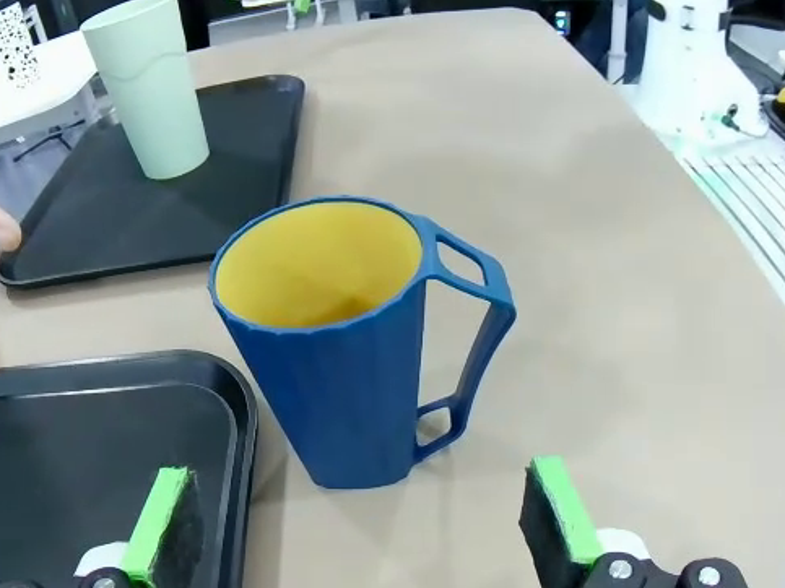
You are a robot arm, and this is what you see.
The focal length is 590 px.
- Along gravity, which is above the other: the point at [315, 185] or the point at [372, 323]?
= point at [372, 323]
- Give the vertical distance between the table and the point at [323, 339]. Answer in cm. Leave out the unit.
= 11.0
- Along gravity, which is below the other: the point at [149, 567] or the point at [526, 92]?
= point at [526, 92]
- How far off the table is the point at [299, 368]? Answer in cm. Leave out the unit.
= 9.7
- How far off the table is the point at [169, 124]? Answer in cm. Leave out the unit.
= 5.2
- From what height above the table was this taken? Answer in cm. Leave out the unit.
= 23.6
